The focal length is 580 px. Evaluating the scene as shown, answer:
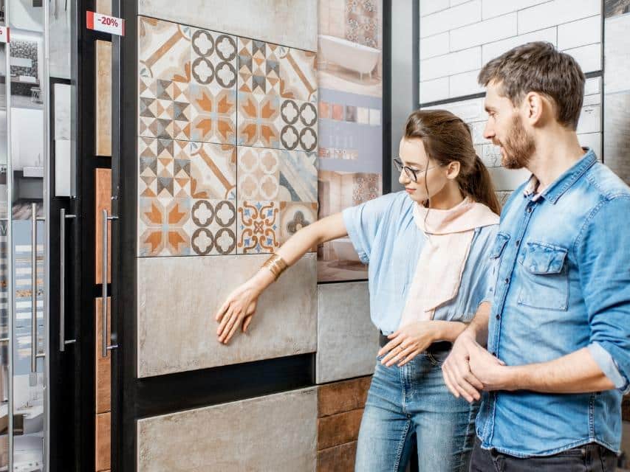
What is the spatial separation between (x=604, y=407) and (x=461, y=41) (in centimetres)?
165

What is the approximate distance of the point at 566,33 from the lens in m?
2.03

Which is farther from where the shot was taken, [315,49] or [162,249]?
[315,49]

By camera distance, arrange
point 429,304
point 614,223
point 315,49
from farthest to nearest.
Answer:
point 315,49, point 429,304, point 614,223

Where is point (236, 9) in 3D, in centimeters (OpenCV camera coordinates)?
(-27, -79, 205)

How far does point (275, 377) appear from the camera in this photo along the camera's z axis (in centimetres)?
221

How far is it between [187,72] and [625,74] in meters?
1.43

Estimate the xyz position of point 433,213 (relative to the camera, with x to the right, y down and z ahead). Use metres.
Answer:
(0.38, -0.07, 1.86)

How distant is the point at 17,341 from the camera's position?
1.93m

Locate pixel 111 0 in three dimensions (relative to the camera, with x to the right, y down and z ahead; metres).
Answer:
(-0.65, -0.75, 1.90)

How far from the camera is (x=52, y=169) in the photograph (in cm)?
213

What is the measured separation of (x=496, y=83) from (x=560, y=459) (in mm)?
841

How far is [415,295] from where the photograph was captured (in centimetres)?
181

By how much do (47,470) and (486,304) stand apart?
1.57m

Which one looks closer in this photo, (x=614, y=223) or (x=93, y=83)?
(x=614, y=223)

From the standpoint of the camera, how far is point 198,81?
1.97 m

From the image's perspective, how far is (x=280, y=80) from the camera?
2.15 m

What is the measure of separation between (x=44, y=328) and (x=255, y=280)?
0.71 metres

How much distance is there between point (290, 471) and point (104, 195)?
4.03 feet

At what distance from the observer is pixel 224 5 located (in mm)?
2018

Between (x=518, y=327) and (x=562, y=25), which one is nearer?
(x=518, y=327)

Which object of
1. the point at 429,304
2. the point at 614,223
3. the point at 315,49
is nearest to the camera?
the point at 614,223

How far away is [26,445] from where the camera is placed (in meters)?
2.02
